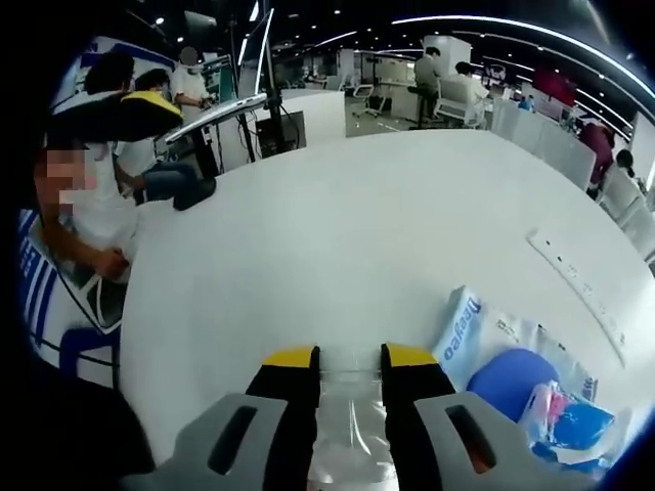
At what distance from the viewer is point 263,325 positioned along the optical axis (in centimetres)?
18.3

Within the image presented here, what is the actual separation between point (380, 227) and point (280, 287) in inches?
5.54

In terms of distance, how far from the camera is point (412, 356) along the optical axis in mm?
90

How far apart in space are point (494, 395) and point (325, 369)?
139 millimetres

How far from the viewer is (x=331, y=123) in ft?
6.021

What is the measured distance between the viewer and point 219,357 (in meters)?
0.158

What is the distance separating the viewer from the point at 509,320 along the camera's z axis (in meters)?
0.149

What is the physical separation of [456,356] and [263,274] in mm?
204

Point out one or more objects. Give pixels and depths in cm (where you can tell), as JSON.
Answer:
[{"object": "white power strip", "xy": [578, 288]}, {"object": "blue-pink packet", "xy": [568, 421]}, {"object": "tissue pack", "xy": [479, 327], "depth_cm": 15.1}]

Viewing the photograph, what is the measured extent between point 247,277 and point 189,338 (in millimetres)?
96

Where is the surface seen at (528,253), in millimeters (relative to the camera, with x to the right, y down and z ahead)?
(268, 6, 229)

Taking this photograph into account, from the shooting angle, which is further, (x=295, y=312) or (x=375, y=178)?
(x=375, y=178)

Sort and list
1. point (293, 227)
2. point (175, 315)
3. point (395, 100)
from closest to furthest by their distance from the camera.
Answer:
1. point (175, 315)
2. point (293, 227)
3. point (395, 100)

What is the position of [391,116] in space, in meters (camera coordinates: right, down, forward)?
(0.905, -2.503, 3.454)

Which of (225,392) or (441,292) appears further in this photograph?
(441,292)

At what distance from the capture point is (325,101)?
5.442 ft

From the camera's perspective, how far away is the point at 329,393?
134 millimetres

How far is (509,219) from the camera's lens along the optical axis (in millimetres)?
280
